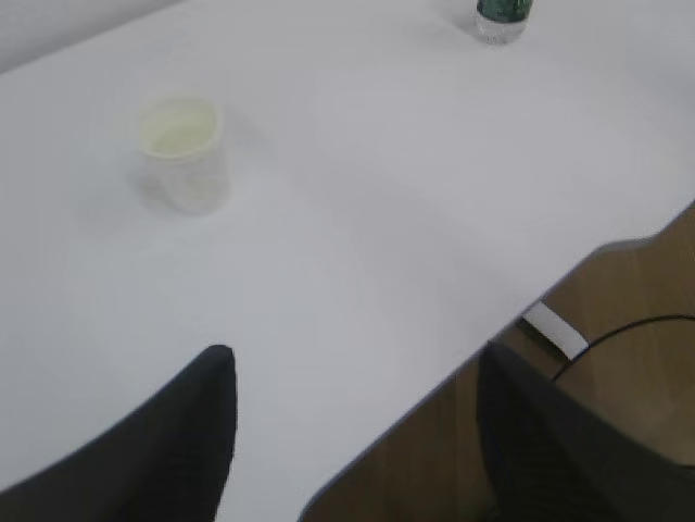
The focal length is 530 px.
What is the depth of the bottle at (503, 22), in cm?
56.2
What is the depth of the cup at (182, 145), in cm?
43.4
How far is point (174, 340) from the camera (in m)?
0.408
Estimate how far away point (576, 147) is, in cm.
51.5
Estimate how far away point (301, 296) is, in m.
0.428
